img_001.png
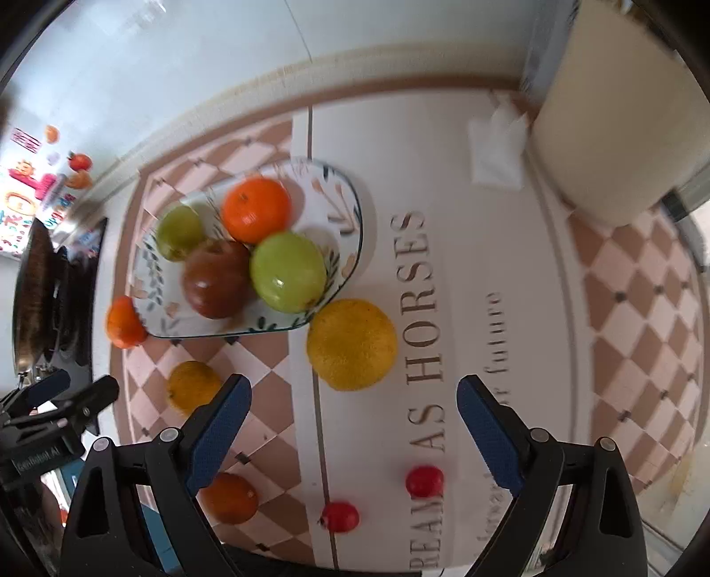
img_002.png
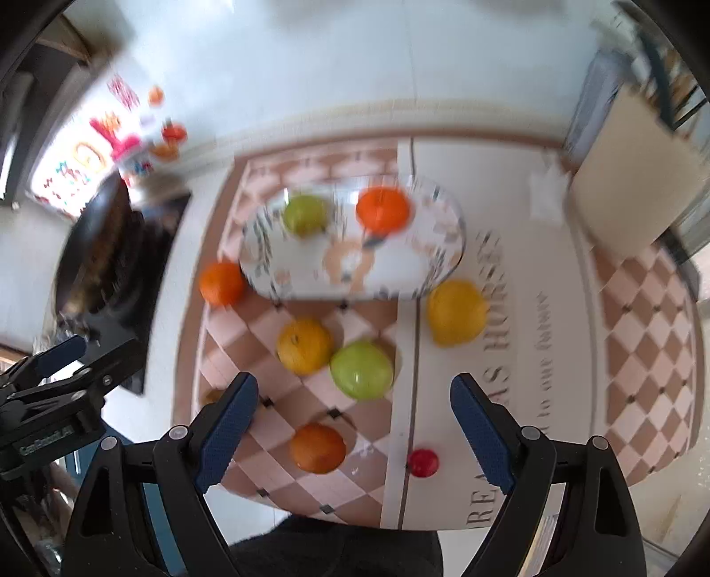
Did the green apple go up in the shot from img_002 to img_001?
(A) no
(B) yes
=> B
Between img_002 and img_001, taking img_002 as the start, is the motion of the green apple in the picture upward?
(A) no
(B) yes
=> B
